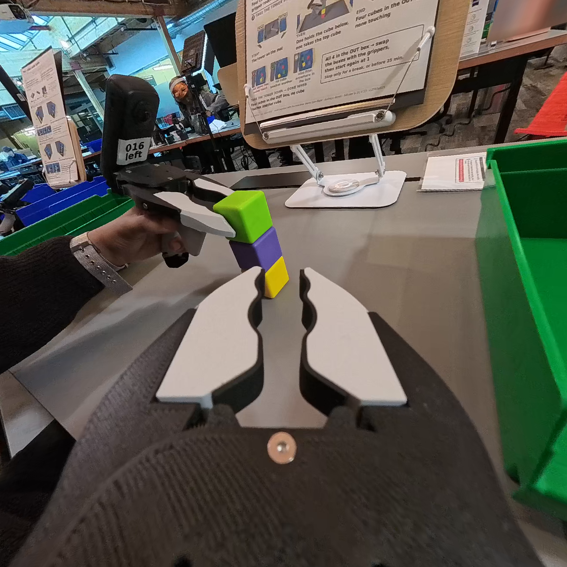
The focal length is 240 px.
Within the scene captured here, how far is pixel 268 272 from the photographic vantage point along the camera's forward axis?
11.03 inches

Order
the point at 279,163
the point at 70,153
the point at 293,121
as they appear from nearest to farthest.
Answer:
the point at 293,121, the point at 70,153, the point at 279,163

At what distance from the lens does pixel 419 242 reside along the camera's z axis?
1.063 feet

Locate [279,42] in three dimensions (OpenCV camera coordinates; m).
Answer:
(-0.006, -0.373, 0.368)

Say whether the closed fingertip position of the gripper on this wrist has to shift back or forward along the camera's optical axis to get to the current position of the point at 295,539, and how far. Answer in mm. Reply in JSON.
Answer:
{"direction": "back", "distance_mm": 106}

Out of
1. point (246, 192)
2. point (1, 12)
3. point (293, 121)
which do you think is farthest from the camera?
point (1, 12)

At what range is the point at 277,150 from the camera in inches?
75.39

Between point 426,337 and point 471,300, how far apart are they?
0.068m

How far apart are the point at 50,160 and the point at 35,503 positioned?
135.6cm

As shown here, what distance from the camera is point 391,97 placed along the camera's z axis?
314 millimetres

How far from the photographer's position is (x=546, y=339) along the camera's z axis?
99mm

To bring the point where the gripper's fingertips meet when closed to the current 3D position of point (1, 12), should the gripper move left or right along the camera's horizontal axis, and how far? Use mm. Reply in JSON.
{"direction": "left", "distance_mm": 4266}

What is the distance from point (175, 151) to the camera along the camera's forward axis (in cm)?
238.9

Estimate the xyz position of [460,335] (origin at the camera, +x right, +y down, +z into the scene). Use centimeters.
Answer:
(15.9, 4.6, 21.4)

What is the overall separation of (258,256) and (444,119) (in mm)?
4186

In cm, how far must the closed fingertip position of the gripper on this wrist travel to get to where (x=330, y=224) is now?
30.1

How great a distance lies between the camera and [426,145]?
2.645 metres

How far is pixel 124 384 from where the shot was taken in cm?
6.7

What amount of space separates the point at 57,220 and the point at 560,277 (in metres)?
0.832

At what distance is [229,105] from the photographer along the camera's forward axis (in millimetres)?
2089

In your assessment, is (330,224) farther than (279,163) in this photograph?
No

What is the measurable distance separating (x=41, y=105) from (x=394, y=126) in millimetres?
1399

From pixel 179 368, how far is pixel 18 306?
0.338 meters

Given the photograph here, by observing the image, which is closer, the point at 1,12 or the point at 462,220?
the point at 462,220

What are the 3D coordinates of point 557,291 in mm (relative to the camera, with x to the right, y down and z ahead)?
(256, 7, 222)

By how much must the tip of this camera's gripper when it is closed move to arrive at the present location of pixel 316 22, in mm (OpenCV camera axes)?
(47, -360, 189)

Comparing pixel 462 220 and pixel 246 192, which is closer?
pixel 246 192
